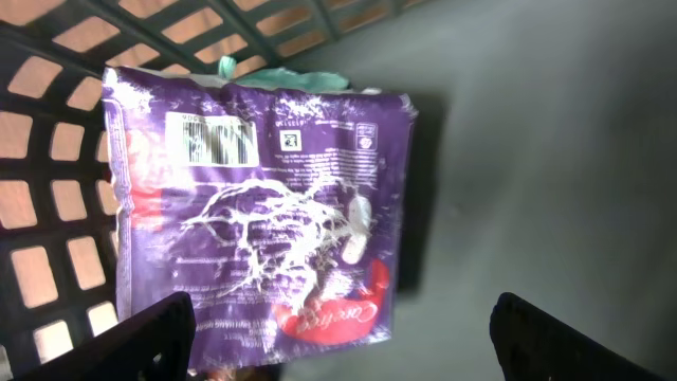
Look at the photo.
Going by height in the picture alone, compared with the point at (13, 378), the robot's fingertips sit higher.
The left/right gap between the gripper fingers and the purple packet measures 32 mm left.
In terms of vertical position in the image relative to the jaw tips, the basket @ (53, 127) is further up.
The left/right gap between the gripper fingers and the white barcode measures 48 mm left.
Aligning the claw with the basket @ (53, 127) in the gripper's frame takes 137 mm left and 28 mm up.
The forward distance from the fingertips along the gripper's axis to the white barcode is 53 mm.
